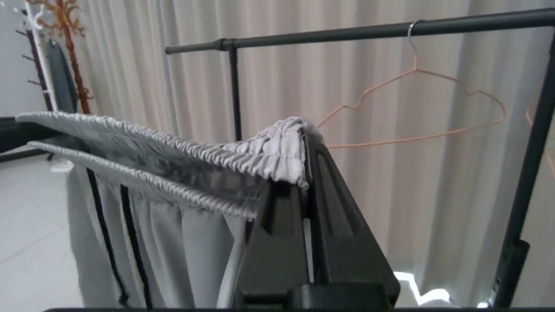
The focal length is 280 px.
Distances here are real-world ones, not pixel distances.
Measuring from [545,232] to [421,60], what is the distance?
76.1 centimetres

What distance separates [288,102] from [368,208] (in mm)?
689

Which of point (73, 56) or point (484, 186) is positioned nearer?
point (484, 186)

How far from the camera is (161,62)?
2.013m

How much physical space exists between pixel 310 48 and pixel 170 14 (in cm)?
111.2

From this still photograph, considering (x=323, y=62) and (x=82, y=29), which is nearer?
(x=323, y=62)

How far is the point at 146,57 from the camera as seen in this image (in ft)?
7.085

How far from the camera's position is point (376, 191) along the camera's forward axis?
1.350m

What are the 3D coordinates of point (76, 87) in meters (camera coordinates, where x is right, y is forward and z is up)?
(-1.988, 2.807, 0.688)

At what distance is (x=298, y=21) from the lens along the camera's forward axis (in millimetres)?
1372

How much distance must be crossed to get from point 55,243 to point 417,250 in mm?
2155

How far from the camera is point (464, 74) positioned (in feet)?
3.283

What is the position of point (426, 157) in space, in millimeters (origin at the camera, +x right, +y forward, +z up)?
(633, 1160, -5)

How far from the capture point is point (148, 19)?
203.2 centimetres

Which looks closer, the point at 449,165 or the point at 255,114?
the point at 449,165

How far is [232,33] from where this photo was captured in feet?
5.343

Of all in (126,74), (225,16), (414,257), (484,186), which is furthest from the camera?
(126,74)

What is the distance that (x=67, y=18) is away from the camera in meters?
2.586

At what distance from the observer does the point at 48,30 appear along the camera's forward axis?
266.9 cm

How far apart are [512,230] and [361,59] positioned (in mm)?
915

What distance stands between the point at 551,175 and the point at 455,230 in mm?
374

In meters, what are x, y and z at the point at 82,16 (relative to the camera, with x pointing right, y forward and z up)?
(-1.716, 2.496, 1.251)

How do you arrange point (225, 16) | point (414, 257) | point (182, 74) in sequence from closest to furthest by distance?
point (414, 257) < point (225, 16) < point (182, 74)
